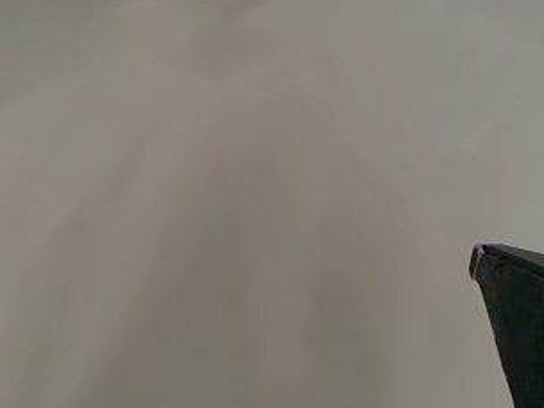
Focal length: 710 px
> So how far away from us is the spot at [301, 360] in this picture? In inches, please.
6.5 inches
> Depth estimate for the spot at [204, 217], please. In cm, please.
19.4 centimetres
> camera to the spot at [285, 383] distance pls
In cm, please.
15.9 centimetres
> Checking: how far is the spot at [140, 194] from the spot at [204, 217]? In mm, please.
19 millimetres
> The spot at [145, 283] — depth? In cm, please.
17.3 centimetres
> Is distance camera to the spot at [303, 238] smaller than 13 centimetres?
No
